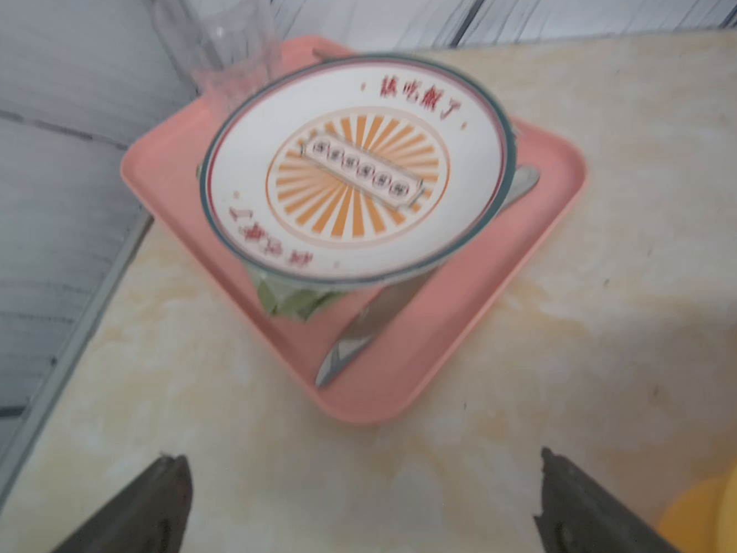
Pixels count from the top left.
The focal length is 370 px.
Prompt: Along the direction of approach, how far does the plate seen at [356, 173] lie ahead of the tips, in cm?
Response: about 17.3 cm

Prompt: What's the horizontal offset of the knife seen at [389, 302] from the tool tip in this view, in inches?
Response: right: 1.0 in

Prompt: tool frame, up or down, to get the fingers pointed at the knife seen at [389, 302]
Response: down

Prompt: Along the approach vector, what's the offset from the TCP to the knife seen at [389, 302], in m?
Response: about 0.109 m

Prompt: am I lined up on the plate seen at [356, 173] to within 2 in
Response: yes

